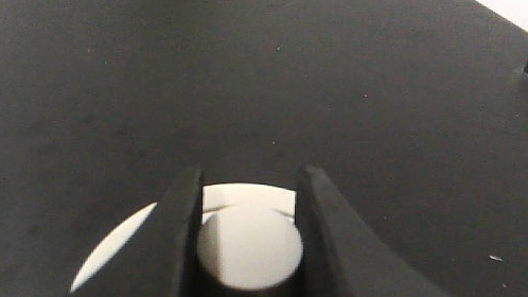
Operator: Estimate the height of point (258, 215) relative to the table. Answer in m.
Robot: 0.183
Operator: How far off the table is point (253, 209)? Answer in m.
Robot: 0.183
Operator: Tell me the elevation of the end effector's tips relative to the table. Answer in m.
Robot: 0.179
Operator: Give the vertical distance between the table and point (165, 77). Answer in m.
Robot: 0.000
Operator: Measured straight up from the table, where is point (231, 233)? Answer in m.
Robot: 0.183
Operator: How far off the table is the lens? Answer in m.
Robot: 0.268
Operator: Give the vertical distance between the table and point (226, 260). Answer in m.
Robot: 0.183
